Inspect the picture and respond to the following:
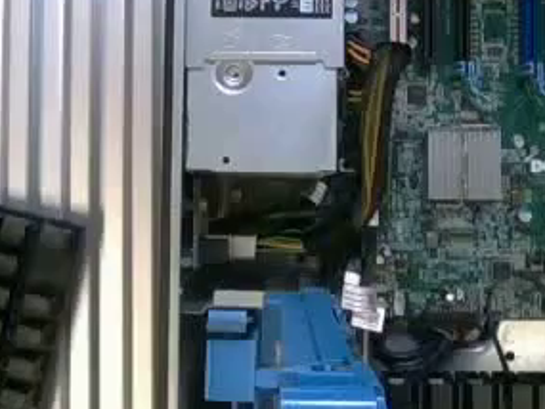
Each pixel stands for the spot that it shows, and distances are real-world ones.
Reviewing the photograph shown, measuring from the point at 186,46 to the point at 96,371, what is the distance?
256 mm

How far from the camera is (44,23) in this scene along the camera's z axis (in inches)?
18.88

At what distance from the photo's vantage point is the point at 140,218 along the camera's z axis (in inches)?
18.92

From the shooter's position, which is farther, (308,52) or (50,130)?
(50,130)

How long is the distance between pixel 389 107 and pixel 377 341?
15.2 cm

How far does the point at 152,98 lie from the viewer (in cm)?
47.9

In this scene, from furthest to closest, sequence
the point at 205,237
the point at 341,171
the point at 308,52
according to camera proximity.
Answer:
1. the point at 341,171
2. the point at 205,237
3. the point at 308,52

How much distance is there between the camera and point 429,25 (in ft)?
1.464

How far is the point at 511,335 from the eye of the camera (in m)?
0.467

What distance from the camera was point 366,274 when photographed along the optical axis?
40.9cm

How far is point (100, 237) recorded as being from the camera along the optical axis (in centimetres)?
48.2

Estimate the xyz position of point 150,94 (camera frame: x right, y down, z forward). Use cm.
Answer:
(-7.8, -7.1, 47.9)

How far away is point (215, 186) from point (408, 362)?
175 millimetres

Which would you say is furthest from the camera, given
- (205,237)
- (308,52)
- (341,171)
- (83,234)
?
(83,234)

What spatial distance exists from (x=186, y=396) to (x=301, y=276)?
95 millimetres

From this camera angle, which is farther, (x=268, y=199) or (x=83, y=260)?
(x=83, y=260)

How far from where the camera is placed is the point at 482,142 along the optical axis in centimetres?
44.6

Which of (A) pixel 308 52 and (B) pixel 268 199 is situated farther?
(B) pixel 268 199

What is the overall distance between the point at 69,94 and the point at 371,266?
223 millimetres

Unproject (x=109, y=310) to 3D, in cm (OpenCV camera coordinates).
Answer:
(-10.3, 6.7, 48.2)

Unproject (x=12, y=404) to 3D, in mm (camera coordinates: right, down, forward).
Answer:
(-153, 117, 447)

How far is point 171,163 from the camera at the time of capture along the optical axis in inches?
12.16

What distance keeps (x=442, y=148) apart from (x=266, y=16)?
17.8 cm
